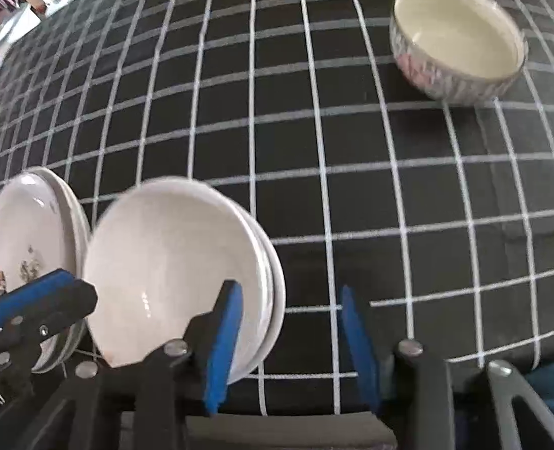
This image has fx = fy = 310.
**How far away from the viewer does the spot at x=257, y=125 sit? Give it in centimeters.**
23

**Please report the distance between the lens and the spot at x=208, y=171. Give it in centimeters.**
23

**hey which is further back, the spot at x=391, y=266 or the spot at x=128, y=203**
spot at x=391, y=266

**Is the spot at x=302, y=342 or the spot at x=375, y=324 the nearer one?**
spot at x=375, y=324

**Depth to the spot at x=370, y=83, please. Give it in centimeters.**
22

